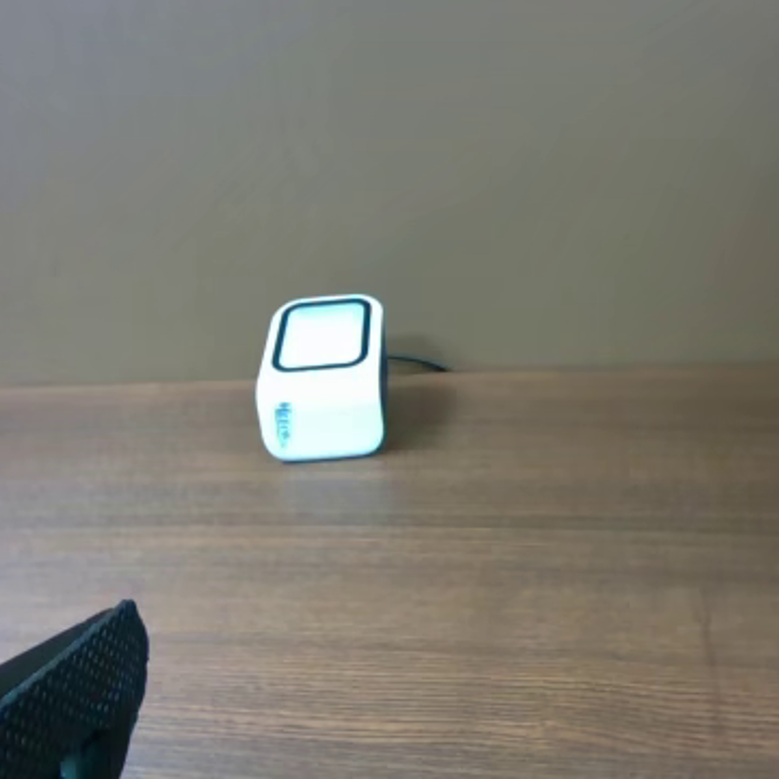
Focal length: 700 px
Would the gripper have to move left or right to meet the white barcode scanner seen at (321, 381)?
left
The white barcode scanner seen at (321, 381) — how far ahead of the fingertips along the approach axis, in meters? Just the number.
0.387
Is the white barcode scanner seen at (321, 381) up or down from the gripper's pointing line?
down
